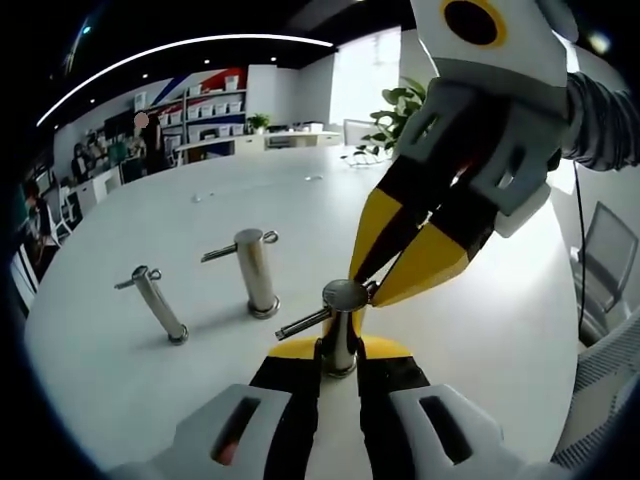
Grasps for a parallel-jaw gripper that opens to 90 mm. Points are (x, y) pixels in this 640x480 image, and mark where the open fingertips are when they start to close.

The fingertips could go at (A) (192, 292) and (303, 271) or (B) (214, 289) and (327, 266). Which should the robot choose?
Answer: A

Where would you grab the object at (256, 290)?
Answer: [[229, 257], [291, 292]]

